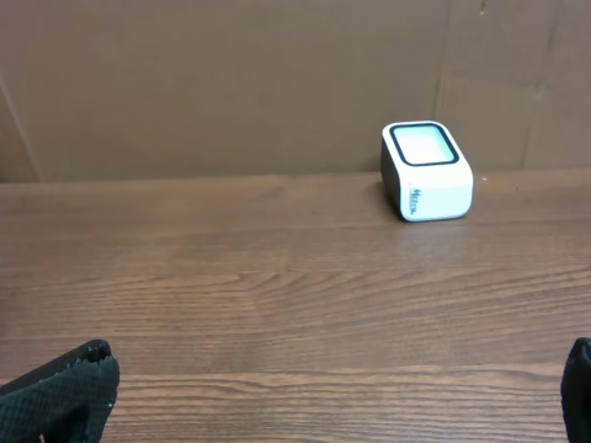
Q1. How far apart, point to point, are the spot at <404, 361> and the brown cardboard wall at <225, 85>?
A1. Straight line: 46.3 cm.

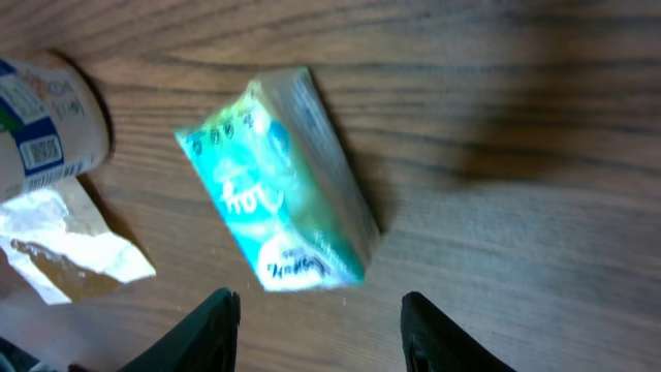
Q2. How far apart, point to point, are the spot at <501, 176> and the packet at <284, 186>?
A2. Straight line: 6.7 cm.

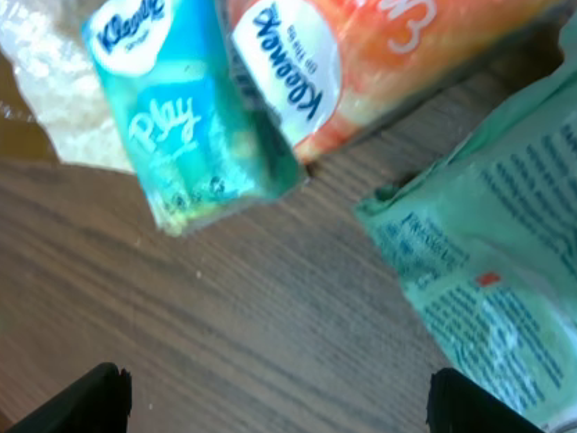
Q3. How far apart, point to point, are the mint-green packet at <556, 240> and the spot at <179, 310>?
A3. Straight line: 14.7 cm.

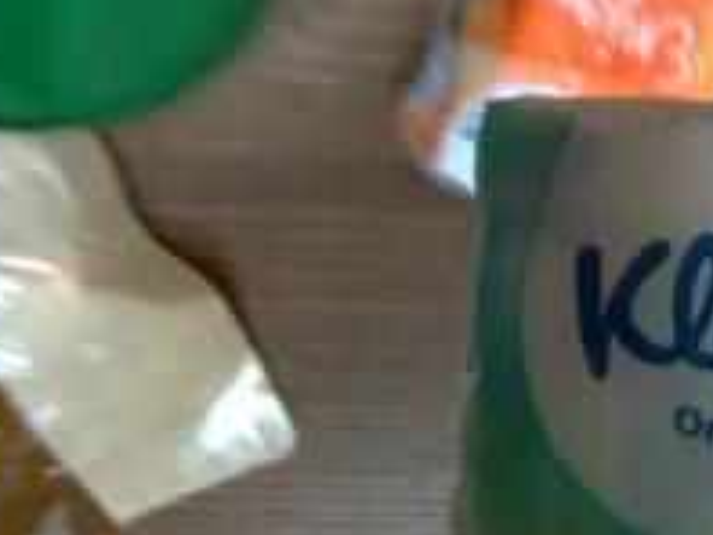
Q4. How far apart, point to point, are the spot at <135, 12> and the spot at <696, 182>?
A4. Straight line: 11.7 cm.

